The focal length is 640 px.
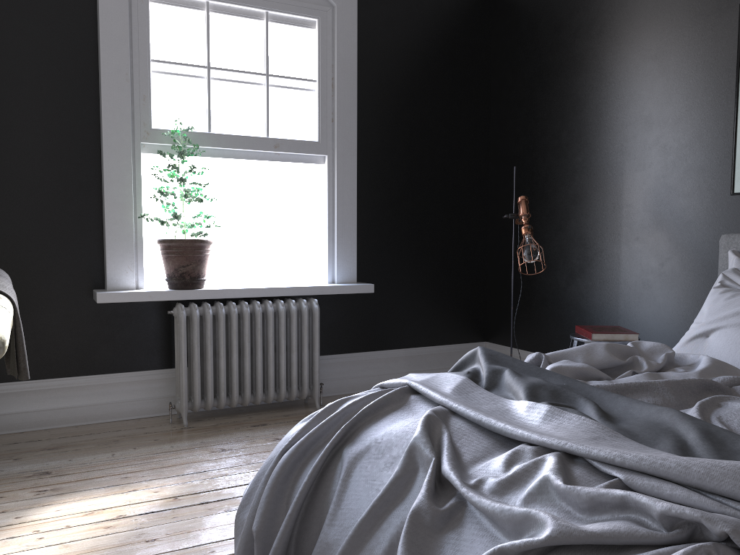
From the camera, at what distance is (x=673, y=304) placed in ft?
13.5

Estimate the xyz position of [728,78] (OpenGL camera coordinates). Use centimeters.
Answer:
(210, 124, -376)

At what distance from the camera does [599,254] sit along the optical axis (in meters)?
4.66

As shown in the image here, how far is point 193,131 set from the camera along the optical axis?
445 cm

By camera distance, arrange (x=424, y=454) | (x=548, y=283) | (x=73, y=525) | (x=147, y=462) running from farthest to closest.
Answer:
(x=548, y=283) > (x=147, y=462) > (x=73, y=525) > (x=424, y=454)

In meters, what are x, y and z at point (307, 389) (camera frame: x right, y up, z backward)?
(-0.46, -0.72, -4.68)

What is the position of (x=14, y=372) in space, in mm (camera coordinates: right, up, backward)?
(-1676, -388, -3024)

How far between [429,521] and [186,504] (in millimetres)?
1776

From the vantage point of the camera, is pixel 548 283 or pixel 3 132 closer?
pixel 3 132

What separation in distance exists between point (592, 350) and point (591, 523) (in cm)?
141

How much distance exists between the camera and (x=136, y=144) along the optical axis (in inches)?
169

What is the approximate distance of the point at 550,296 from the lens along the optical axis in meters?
5.13

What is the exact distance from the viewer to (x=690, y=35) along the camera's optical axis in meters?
3.96

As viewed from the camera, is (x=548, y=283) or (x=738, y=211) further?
(x=548, y=283)

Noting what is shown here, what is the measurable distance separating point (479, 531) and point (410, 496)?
0.29m

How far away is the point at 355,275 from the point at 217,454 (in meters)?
1.89

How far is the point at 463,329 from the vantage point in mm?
5760

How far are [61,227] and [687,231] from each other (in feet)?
13.2

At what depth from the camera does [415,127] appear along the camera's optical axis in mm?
5386

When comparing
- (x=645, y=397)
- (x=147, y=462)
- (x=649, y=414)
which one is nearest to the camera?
(x=649, y=414)

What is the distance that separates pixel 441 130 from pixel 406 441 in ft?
13.0

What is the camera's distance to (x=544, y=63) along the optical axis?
5.10 metres

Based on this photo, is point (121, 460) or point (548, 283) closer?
point (121, 460)
